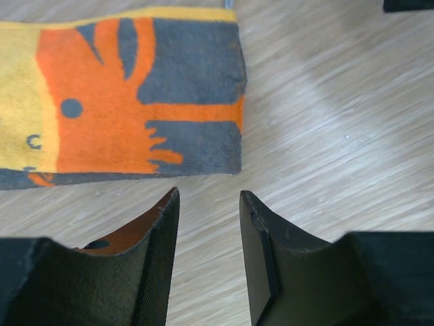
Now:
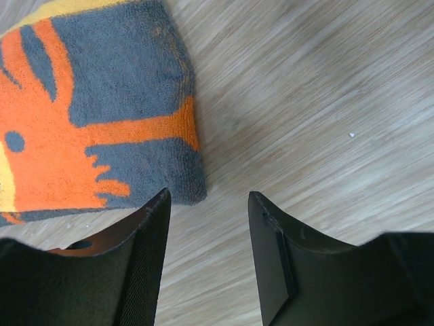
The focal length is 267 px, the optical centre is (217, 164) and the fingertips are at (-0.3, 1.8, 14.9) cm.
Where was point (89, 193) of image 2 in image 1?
[141, 159]
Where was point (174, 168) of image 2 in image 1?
[227, 144]
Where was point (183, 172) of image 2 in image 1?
[233, 148]
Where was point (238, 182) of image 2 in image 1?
[265, 163]
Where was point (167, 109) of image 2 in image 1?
[229, 100]
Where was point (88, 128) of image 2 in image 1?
[153, 106]
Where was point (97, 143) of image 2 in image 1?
[159, 119]
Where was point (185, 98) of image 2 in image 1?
[241, 95]
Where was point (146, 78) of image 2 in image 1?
[214, 75]
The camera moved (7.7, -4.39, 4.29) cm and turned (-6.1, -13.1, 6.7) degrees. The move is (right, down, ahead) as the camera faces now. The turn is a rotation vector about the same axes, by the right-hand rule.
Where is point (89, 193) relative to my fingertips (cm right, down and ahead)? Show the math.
Same point in image 1: (141, 159)
Lens distortion: small
With the camera's turn undone = (141, 159) rotated by (6.1, 13.1, -6.7) degrees = (202, 136)
Parallax in x = 202 - 89 = 113 px
Pixels from centre = 202 - 217 = -15 px
Depth = (focal length * move right - pixels from centre * move ahead) / parallax = (267 * 7.7 - (-15) * 4.29) / 113 = (2055.9 - (-64.35)) / 113 = 2120.25 / 113 = 18.8 cm
Right of the camera = (x - centre x) * depth / focal length = (89 - 217) * 18.8 / 267 = -9.0 cm
Down from the camera = (y - centre y) * depth / focal length = (193 - 164) * 18.8 / 267 = 2.0 cm
From the fingertips = (right, down, depth) - fingertips = (-9.0, 2.0, 18.8) - (-0.3, 1.8, 14.9) = (-8.7, 0.2, 3.9) cm
Is that point where the fingertips would close? no
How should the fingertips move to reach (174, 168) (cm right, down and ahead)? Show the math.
Same point in image 1: (227, 144)
Lens distortion: small
With the camera's turn undone = (227, 144) rotated by (6.1, 13.1, -6.7) degrees = (286, 109)
Parallax in x = 286 - 174 = 112 px
Pixels from centre = 286 - 217 = 69 px
Depth = (focal length * move right - pixels from centre * move ahead) / parallax = (267 * 7.7 - 69 * 4.29) / 112 = (2055.9 - 296.01) / 112 = 1759.89 / 112 = 15.7 cm
Right of the camera = (x - centre x) * depth / focal length = (174 - 217) * 15.7 / 267 = -2.5 cm
Down from the camera = (y - centre y) * depth / focal length = (168 - 164) * 15.7 / 267 = 0.2 cm
From the fingertips = (right, down, depth) - fingertips = (-2.5, 0.2, 15.7) - (-0.3, 1.8, 14.9) = (-2.2, -1.6, 0.8) cm
Is that point where the fingertips would close? no
